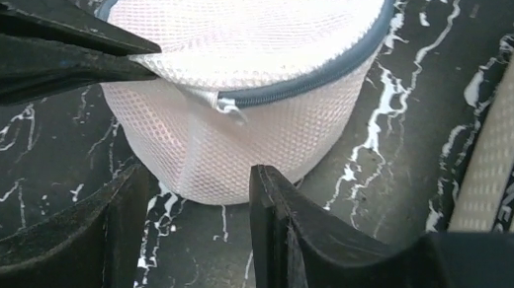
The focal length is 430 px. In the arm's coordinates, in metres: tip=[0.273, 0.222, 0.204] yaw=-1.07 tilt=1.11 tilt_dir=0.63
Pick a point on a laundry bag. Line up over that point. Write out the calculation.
Laundry bag: pixel (259, 1)
Spot straight below the gripper: (268, 197)
Offset right in the image ~ 0.016 m (measured parallel to the ground, though from here the point appears left of the landing spot)
Offset up in the image ~ 0.092 m
Image right, in the arm's axes = (cos(yaw), sin(yaw)) = (cos(-1.07), sin(-1.07)) = (0.480, -0.877)
Image up, in the arm's axes = (-sin(yaw), cos(yaw)) = (0.877, 0.480)
Move = offset right * image right + offset up * image up = 0.016 * (0.480, -0.877) + 0.092 * (0.877, 0.480) = (0.088, 0.030) m
New position = tip + move = (0.273, 0.222) + (0.088, 0.030) = (0.361, 0.252) m
Distance to move = sqrt(0.088**2 + 0.030**2) = 0.093 m
Already lined up (within 0.02 m)? 0.093 >= 0.02, so no
